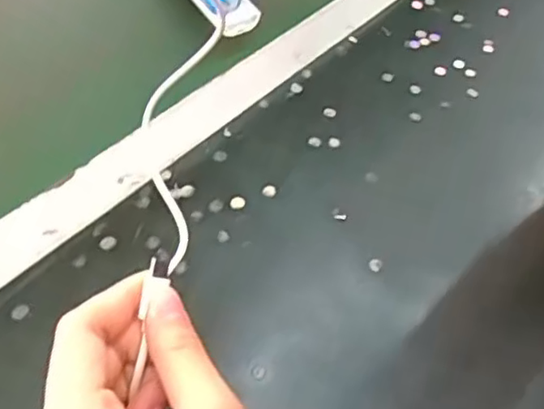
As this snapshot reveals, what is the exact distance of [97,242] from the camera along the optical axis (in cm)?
35.7

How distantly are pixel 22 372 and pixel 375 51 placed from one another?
1.010 ft

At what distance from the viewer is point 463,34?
0.47 m

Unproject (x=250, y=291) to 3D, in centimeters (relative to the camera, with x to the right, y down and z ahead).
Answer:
(-1.0, 4.8, 34.9)

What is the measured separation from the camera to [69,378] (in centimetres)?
21.1

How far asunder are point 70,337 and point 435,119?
0.28m

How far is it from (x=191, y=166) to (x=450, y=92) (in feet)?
0.62

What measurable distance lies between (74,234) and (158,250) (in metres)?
0.05

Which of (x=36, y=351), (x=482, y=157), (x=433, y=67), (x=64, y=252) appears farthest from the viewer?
(x=433, y=67)

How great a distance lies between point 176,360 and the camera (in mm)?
225

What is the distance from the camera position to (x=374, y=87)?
0.43m

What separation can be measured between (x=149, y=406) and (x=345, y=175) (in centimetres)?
19.7

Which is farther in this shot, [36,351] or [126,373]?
[36,351]

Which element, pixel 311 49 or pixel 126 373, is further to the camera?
pixel 311 49

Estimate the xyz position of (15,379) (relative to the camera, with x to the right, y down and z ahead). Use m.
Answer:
(-0.119, 0.082, 0.313)

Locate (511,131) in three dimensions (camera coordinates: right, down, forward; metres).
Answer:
(0.169, -0.052, 0.408)

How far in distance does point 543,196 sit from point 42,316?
0.989 feet

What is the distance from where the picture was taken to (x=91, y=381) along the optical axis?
8.32 inches

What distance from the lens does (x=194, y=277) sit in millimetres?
347

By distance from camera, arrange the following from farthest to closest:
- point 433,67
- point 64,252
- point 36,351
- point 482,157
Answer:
point 433,67
point 482,157
point 64,252
point 36,351

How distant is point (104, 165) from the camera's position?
38.5 centimetres

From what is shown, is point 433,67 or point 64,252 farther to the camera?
point 433,67

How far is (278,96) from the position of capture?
42.3 cm
